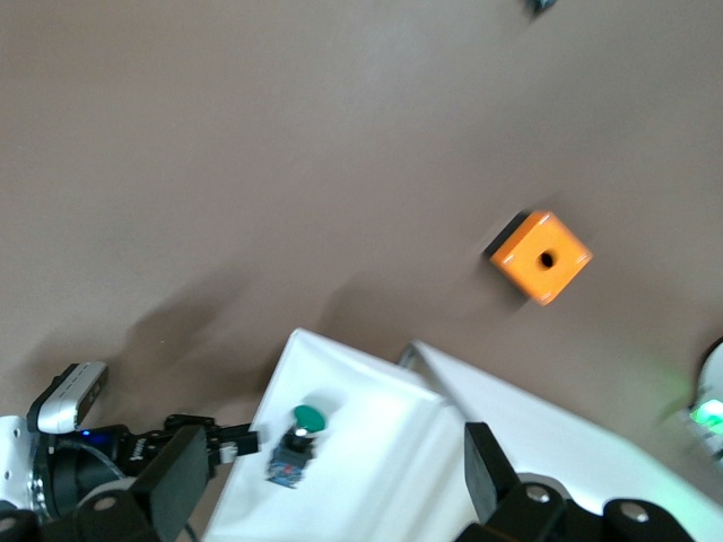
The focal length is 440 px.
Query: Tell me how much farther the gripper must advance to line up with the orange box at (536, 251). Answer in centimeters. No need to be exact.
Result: 32cm.
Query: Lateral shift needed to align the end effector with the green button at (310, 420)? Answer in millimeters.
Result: Left 42mm.
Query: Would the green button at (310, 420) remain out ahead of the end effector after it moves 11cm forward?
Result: Yes.
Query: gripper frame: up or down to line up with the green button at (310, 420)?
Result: Down.
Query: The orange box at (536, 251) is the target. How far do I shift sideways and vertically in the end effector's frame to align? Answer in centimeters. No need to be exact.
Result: Right 20cm / up 5cm.
